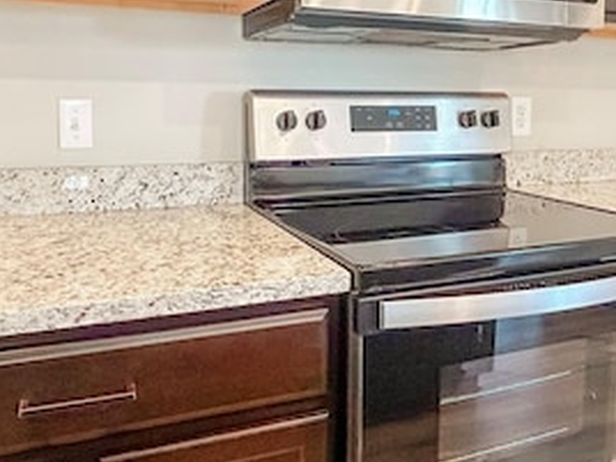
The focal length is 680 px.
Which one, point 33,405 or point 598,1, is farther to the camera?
point 598,1

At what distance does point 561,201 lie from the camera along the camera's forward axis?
1.80 m

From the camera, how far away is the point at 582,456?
1476 mm

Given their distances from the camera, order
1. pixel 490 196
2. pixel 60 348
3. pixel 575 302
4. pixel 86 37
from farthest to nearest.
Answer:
pixel 490 196 → pixel 86 37 → pixel 575 302 → pixel 60 348

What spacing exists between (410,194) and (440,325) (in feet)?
2.10

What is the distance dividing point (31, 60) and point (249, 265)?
2.52ft

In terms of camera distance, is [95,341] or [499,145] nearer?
[95,341]

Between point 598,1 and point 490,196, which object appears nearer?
point 598,1

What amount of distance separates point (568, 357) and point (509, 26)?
0.72m

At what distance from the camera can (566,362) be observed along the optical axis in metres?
1.40

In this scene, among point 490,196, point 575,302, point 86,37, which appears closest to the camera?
point 575,302

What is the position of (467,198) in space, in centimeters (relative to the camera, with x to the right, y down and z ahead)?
(43, -9, 182)

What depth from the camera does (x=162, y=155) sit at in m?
1.66

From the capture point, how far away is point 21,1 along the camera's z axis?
1.47 m

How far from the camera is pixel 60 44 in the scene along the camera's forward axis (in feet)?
5.01

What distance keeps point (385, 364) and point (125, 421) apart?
1.39 feet

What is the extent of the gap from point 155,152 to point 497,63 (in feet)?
3.43

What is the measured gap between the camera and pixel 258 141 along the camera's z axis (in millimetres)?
1618

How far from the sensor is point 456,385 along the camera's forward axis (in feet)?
4.23

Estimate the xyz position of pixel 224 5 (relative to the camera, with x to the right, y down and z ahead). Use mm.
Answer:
(-192, -523, 1527)

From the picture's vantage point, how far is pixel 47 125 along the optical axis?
60.9 inches

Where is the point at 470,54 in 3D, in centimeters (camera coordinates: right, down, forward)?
(48, -53, 195)

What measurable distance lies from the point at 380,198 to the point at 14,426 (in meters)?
1.01
